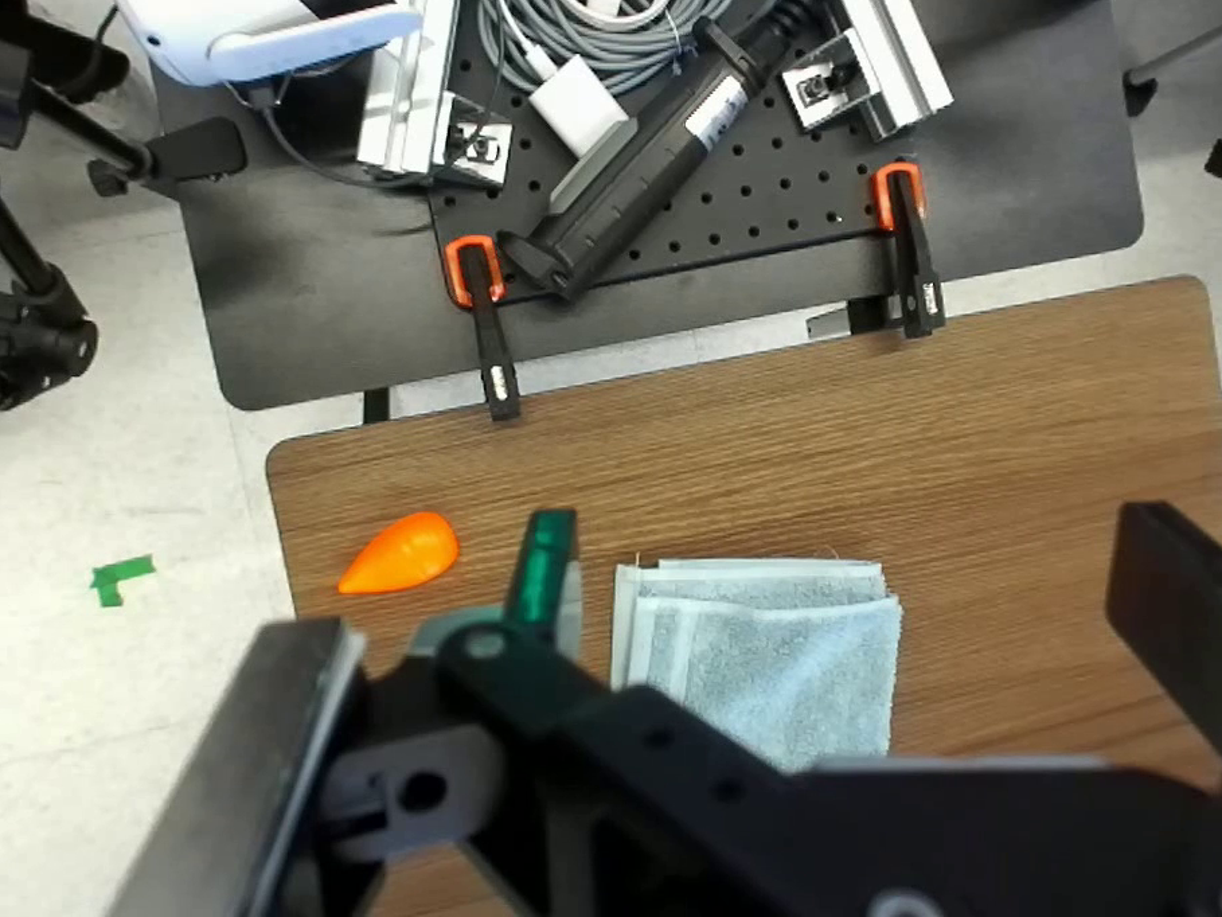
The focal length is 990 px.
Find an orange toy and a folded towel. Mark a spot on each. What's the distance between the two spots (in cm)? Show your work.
Orange toy: pixel (403, 555), depth ≈ 59.1 cm
Folded towel: pixel (779, 655), depth ≈ 64.1 cm
Gap in the image plane ≈ 24.0 cm
Depth gap = 64.1 - 59.1 = 5.0 cm
Straight-line distance = √(gap in the image plane² + depth gap²) = √(24.0² + 5.0²) = 24.5 cm
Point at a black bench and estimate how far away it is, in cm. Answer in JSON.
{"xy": [1022, 166], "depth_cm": 65.5}
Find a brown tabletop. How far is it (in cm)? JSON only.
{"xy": [1035, 421], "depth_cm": 66.3}
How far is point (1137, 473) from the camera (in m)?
0.674
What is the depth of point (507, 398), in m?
0.598
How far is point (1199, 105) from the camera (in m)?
1.429
